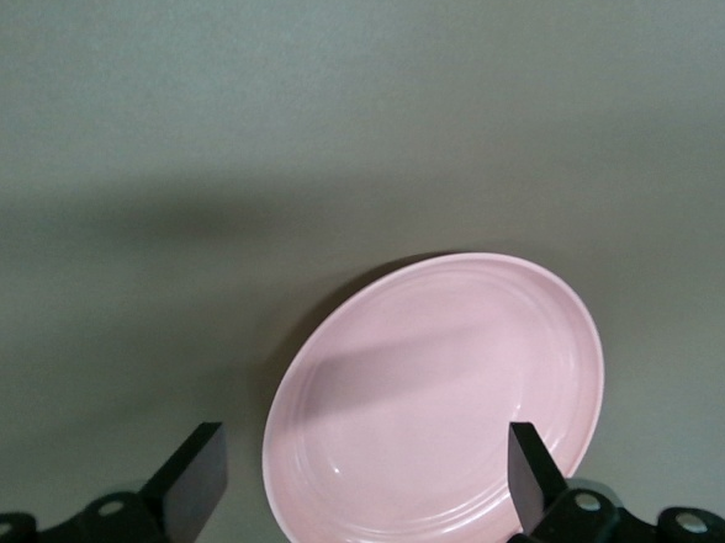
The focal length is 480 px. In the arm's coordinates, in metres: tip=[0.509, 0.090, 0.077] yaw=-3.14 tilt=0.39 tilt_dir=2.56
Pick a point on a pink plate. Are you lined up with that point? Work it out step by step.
Pink plate: pixel (430, 383)
Going straight down, the gripper lands at: (328, 341)
Error right in the picture: about 0.058 m
Error up in the picture: about -0.042 m
Picture right, in the arm's axes = (cos(yaw), sin(yaw)) = (cos(-3.14), sin(-3.14)) = (-1.000, -0.002)
Picture up, in the arm's axes = (-sin(yaw), cos(yaw)) = (0.002, -1.000)
Move = error right * picture right + error up * picture up = 0.058 * (-1.000, -0.002) + (-0.042) * (0.002, -1.000) = (-0.058, 0.042) m
Goal = tip + move = (0.509, 0.090) + (-0.058, 0.042) = (0.451, 0.132) m
Length of the move = sqrt((-0.058)^2 + 0.042^2) = 0.072 m
Lined up (within 0.02 m)? 0.072 >= 0.02, so no
